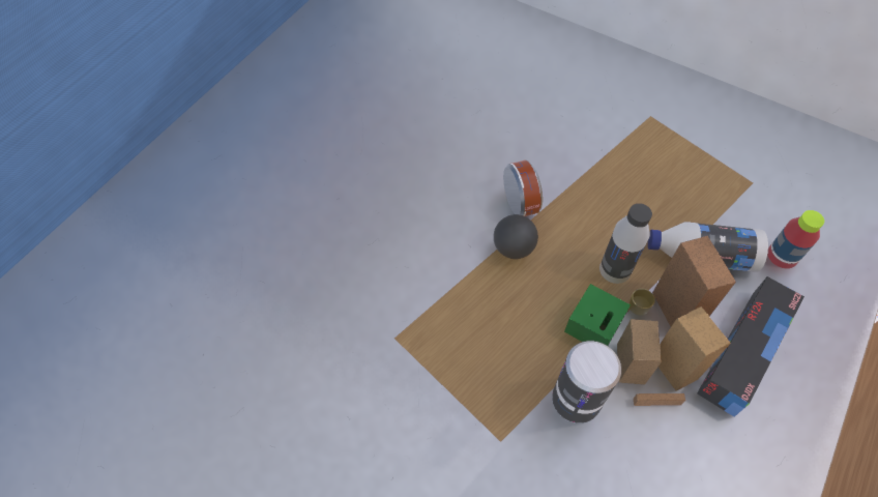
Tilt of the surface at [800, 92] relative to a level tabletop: 90°
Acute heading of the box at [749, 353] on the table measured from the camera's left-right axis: 53°
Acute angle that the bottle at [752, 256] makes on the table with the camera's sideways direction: 7°
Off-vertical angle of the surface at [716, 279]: 90°
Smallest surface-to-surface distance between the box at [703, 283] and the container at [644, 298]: 12 millimetres
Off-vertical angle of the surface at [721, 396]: 0°
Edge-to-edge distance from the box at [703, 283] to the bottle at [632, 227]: 39 millimetres
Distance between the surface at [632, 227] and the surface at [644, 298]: 138 millimetres
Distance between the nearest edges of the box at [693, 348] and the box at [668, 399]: 9 millimetres
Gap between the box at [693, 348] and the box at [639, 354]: 11 millimetres
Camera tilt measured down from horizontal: 58°
